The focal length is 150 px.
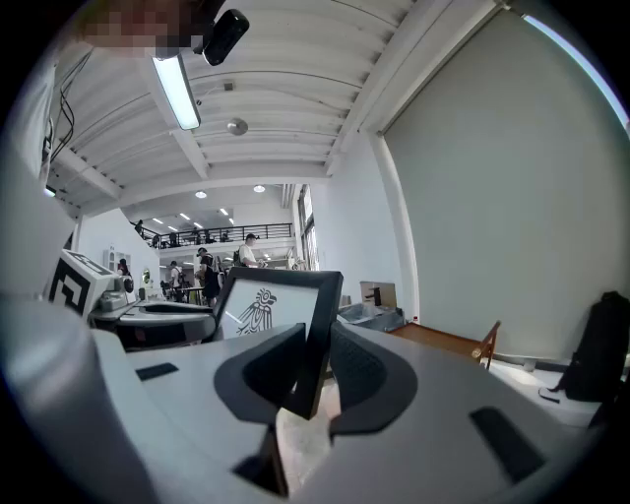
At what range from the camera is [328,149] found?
204.5cm

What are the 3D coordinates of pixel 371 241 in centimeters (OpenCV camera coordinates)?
(57.1, -10.5, 154.9)

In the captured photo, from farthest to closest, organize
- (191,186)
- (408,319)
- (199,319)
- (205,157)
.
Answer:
(191,186) → (205,157) → (408,319) → (199,319)

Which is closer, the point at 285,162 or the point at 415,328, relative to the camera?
the point at 415,328

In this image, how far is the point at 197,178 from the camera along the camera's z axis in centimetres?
183.3

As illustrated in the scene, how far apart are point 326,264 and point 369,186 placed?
6.531 feet

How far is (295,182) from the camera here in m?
2.415

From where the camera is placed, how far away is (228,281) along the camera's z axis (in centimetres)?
15.9

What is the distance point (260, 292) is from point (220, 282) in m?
4.073

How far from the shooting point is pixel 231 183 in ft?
6.866

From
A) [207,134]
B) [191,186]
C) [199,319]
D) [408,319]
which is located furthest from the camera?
[191,186]

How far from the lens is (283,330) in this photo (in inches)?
3.60

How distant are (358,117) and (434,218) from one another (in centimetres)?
133.6

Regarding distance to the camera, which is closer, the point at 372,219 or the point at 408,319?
the point at 408,319

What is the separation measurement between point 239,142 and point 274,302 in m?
2.372

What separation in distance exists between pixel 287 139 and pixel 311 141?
0.340m

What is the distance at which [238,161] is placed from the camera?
2.030 meters

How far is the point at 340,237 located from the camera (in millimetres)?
2349

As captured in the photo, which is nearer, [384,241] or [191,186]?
[384,241]

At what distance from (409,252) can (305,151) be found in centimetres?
204.5

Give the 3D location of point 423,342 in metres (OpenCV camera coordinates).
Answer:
(0.677, 0.583, 0.754)

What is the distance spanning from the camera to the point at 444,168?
0.837m

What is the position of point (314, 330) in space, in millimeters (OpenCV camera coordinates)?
(-3, 62, 110)
